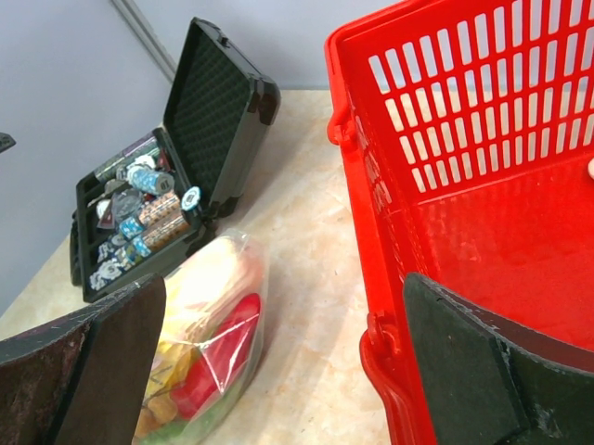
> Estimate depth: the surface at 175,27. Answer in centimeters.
~84.8 cm
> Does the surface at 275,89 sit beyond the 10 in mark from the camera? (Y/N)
Y
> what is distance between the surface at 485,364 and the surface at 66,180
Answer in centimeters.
~91.8 cm
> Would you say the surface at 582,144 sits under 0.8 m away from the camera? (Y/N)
Y
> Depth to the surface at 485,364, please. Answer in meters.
~0.087 m
